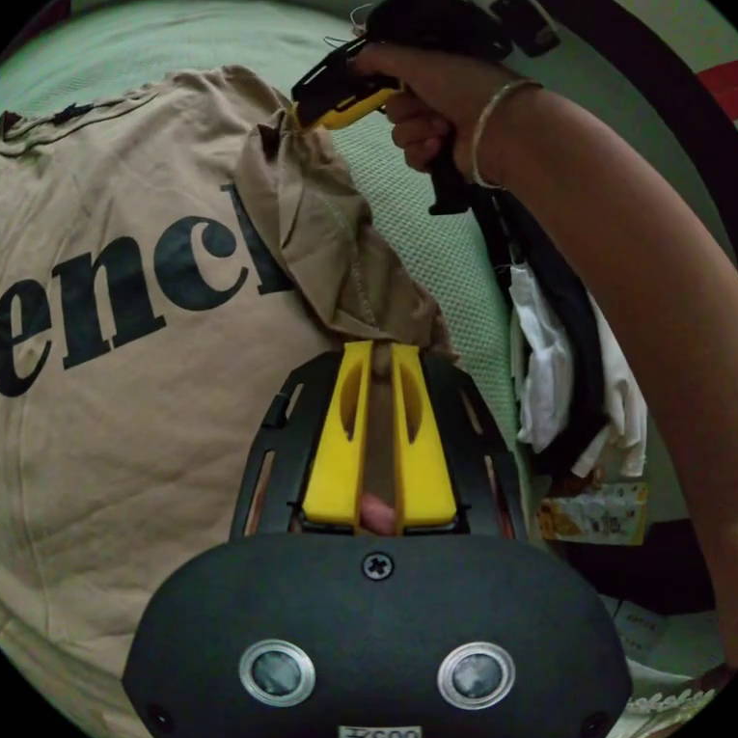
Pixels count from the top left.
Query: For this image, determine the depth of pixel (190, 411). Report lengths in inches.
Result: 5.7
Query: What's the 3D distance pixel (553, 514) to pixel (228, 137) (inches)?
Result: 79.0
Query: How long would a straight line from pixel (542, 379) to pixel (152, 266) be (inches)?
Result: 14.2
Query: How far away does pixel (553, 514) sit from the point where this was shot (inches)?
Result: 50.3
